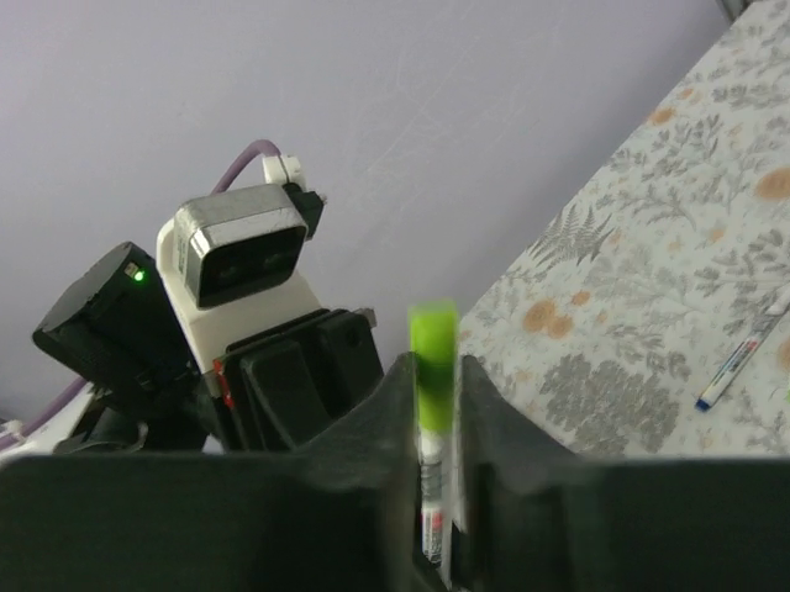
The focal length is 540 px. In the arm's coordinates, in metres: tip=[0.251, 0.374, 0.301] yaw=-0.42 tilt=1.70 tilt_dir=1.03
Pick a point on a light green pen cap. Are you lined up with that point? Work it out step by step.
Light green pen cap: at (435, 407)
Spot straight below the gripper: below the image
Offset right in the image ≈ -0.002 m
Offset up in the image ≈ -0.013 m, after correcting for the viewing angle (in raw pixels, the point is above the landing spot)
Image right, in the arm's axes = (cos(yaw), sin(yaw)) = (cos(-0.42), sin(-0.42)) = (0.913, -0.408)
Image up, in the arm's axes = (-sin(yaw), cos(yaw)) = (0.408, 0.913)
Move = offset right × image right + offset up × image up = -0.002 × (0.913, -0.408) + (-0.013) × (0.408, 0.913) = (-0.007, -0.011) m
Target = tip + move = (0.251, 0.374) + (-0.007, -0.011) = (0.244, 0.363) m
Length of the move = √((-0.007)² + (-0.011)²) = 0.013 m
Lined up (within 0.02 m)? 0.013 < 0.02, so yes
